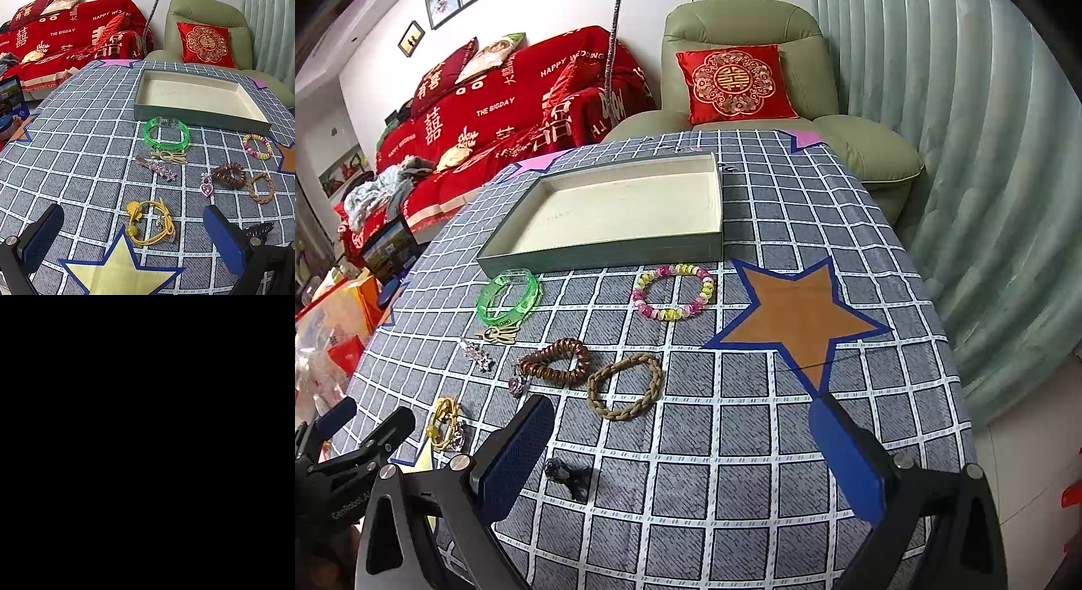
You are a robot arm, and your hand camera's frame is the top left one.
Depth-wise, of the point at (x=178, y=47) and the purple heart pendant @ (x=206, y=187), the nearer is the purple heart pendant @ (x=206, y=187).
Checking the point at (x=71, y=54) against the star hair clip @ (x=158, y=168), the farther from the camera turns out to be the point at (x=71, y=54).
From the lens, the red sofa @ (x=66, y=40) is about 132.3 cm away.
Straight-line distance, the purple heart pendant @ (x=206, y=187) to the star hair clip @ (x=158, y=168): 7.2 cm.
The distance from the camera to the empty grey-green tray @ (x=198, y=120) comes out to 29.7 cm.
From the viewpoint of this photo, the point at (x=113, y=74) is 49.9 cm away.
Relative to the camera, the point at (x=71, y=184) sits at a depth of 20.7 cm.
